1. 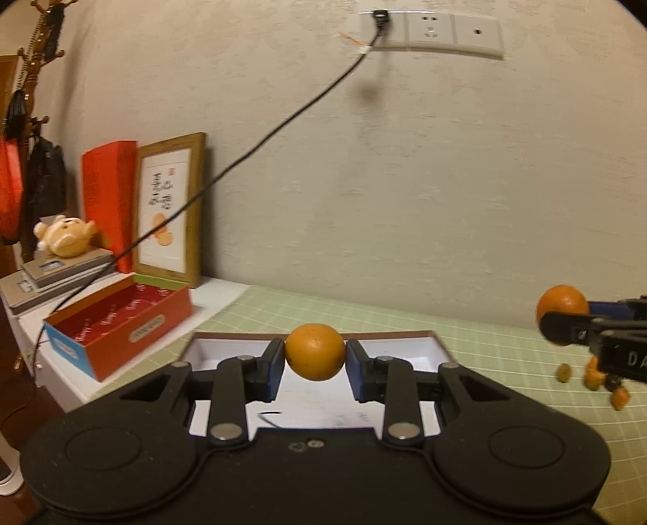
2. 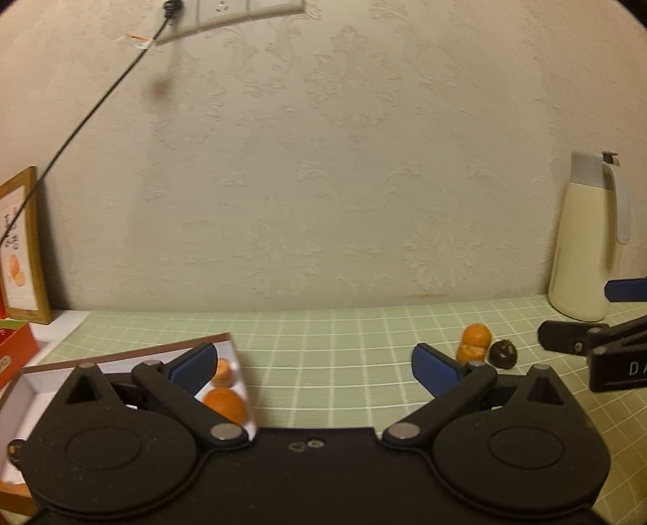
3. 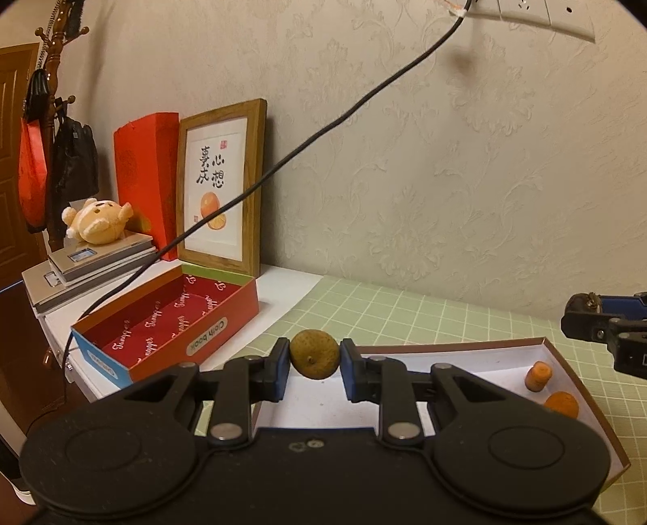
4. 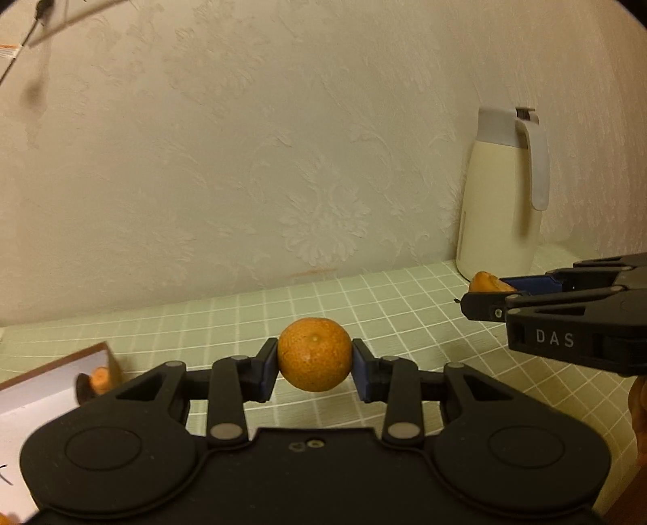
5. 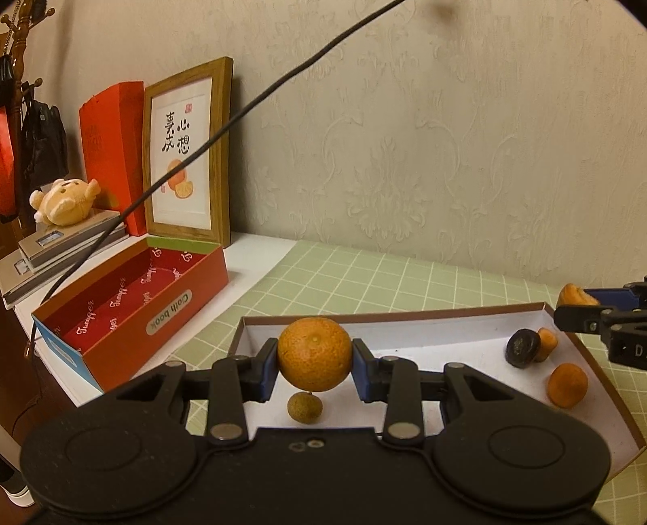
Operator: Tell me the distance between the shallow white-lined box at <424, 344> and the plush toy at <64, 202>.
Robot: Straight line: 74.2 cm.
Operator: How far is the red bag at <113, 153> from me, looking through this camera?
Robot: That's 53.2 cm.
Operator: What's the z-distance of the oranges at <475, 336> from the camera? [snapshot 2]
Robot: It's roughly 32.2 cm from the lens.
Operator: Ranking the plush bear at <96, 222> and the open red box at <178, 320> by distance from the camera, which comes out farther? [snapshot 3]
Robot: That would be the plush bear.
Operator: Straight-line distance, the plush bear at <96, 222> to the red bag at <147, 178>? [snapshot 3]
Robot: 16.8 cm or so.
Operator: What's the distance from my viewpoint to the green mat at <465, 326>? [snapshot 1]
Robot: About 47.7 cm.
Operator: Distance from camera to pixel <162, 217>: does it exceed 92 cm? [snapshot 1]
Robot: no
